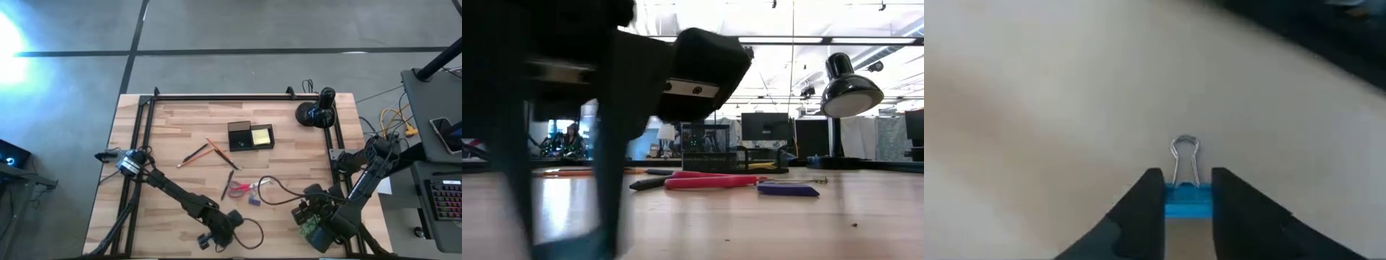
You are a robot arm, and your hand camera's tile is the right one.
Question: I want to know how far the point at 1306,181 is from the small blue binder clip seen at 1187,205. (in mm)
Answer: 40 mm.

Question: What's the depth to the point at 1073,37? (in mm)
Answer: 129 mm.

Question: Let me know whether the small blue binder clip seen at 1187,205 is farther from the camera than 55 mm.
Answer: Yes.

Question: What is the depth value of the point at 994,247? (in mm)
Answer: 112 mm.

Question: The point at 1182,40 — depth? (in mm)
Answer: 127 mm.

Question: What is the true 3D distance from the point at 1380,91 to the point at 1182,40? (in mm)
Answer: 67 mm.

